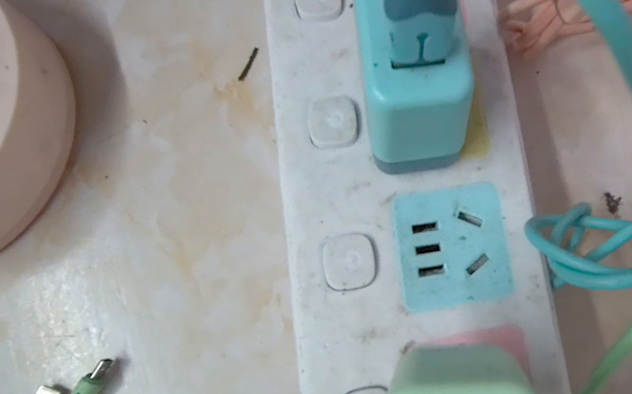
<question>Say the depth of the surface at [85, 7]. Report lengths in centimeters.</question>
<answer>About 23.6cm.</answer>
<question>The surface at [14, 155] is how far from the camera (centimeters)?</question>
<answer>That's 19.8cm.</answer>
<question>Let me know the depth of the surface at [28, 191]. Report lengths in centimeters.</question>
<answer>Approximately 20.7cm.</answer>
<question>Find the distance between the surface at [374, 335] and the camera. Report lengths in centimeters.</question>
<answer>Roughly 15.6cm from the viewpoint.</answer>
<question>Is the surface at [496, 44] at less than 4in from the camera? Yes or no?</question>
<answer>No.</answer>
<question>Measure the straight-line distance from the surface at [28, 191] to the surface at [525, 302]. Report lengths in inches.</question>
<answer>About 6.5in, straight-line.</answer>
